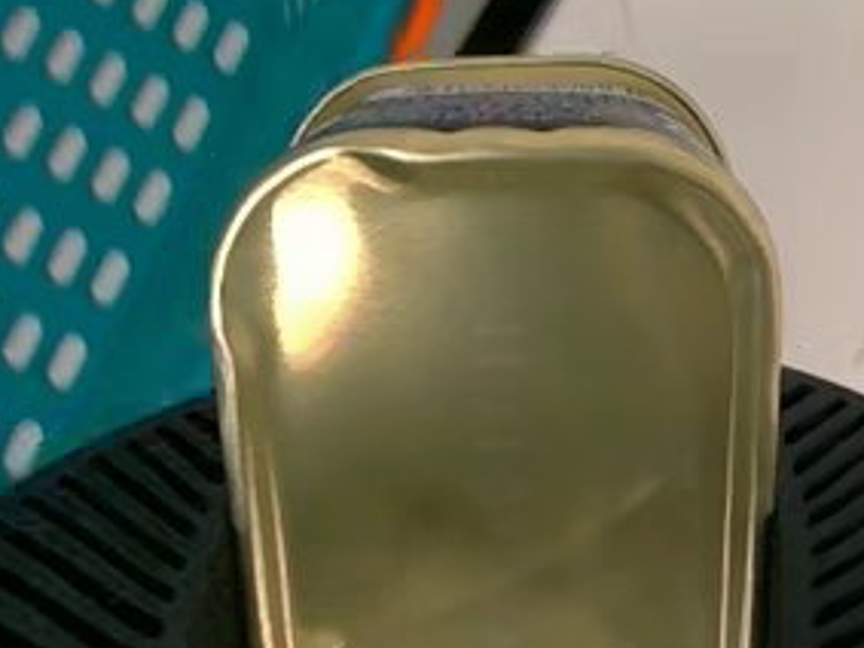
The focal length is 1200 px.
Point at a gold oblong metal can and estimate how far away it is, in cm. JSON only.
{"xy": [496, 609], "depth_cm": 10.9}
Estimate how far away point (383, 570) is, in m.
0.107
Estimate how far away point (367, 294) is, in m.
0.099
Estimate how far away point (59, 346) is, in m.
0.464
